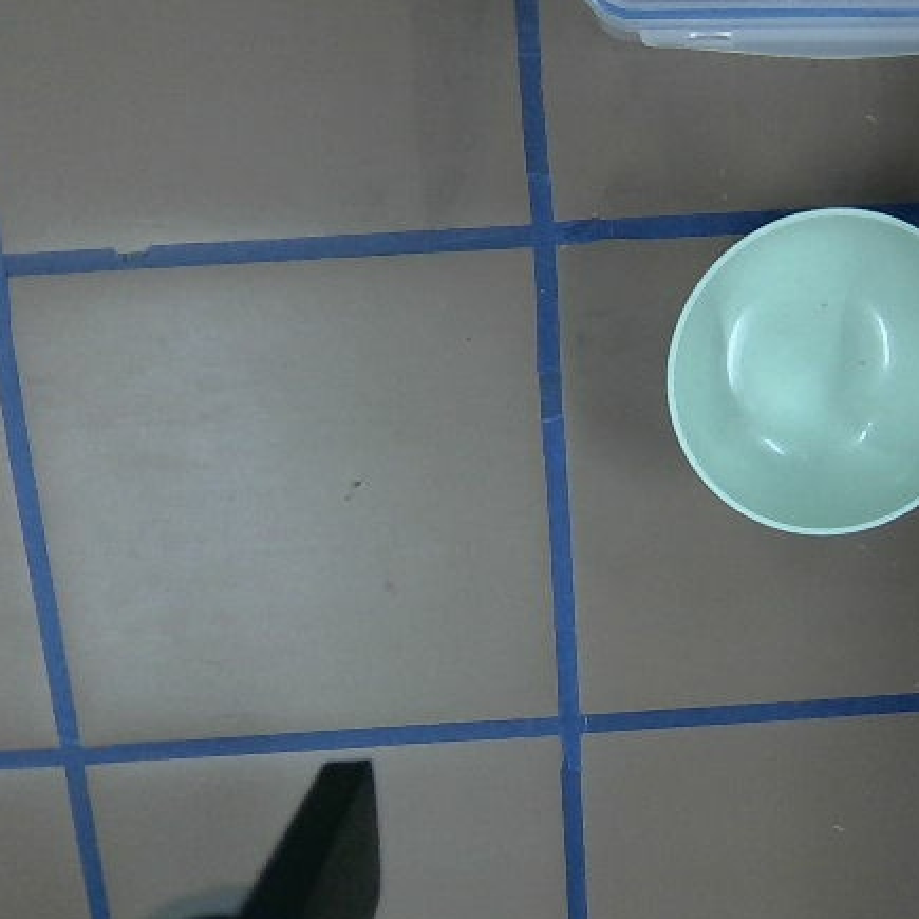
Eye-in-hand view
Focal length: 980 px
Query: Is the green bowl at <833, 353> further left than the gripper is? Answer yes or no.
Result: no
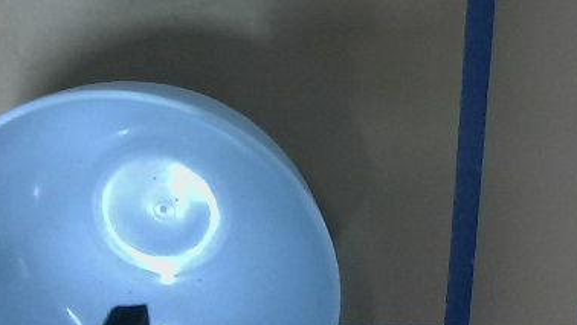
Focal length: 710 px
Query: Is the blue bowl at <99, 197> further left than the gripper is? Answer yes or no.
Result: yes
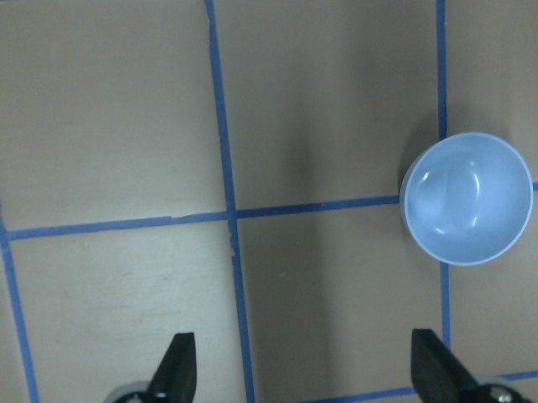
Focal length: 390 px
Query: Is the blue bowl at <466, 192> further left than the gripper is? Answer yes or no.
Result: no
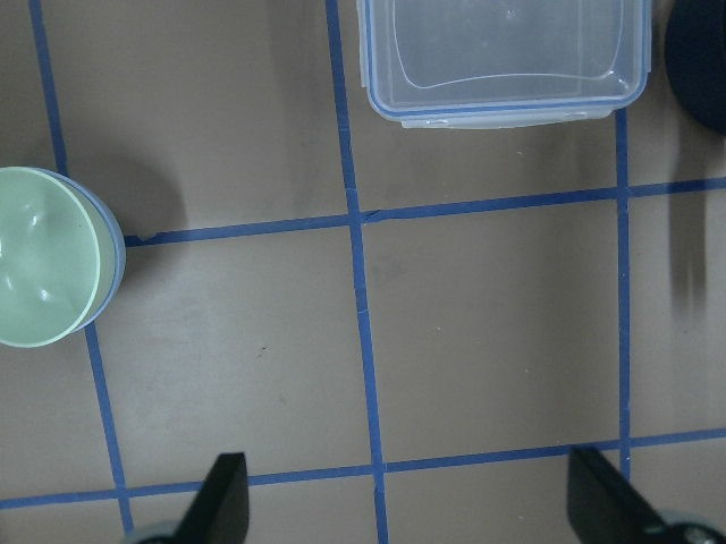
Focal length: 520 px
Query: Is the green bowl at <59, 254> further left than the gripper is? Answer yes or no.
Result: yes
